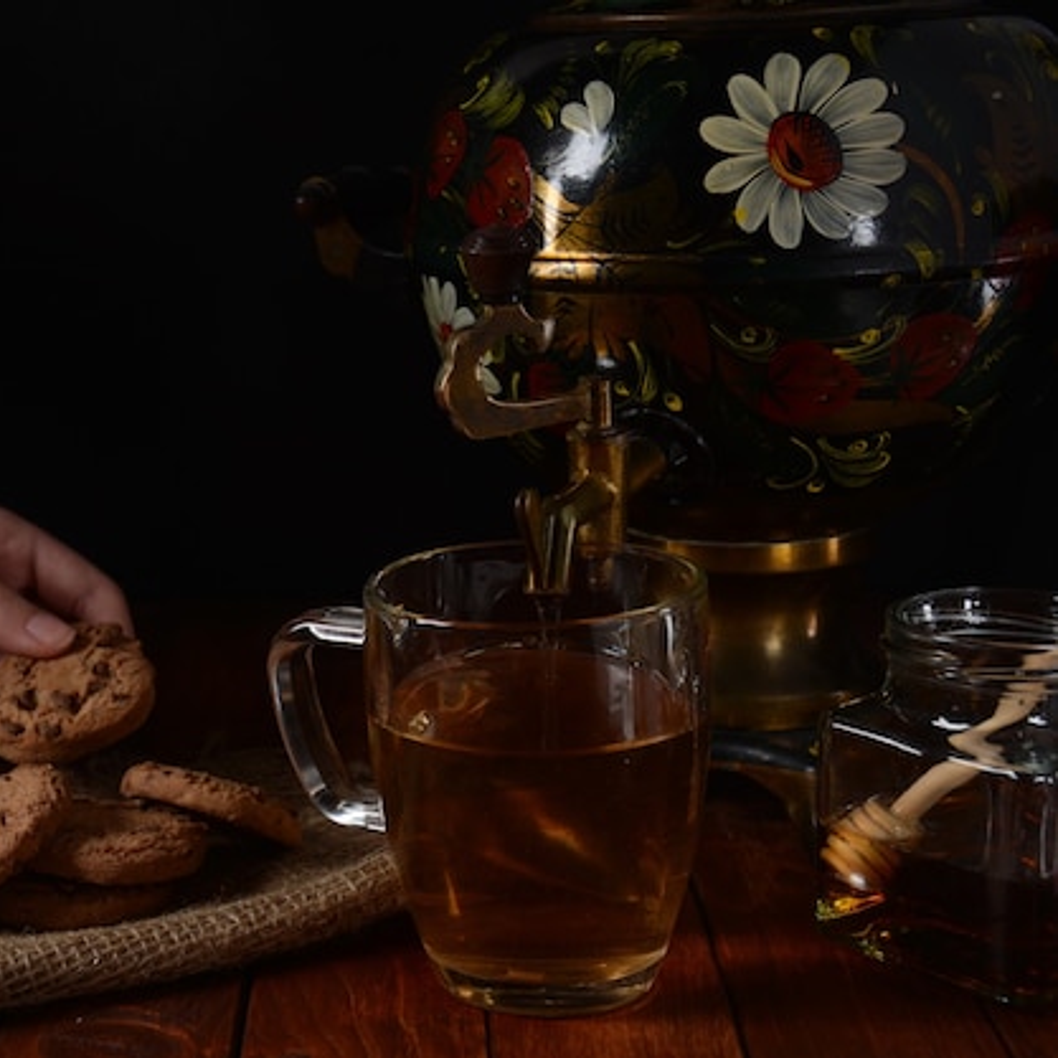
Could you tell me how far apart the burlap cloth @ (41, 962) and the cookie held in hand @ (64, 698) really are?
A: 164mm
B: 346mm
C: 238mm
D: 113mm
A
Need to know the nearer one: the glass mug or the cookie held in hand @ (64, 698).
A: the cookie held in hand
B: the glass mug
B
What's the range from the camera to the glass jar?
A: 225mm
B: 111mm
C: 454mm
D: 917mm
D
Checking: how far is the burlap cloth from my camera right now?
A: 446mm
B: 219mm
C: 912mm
C
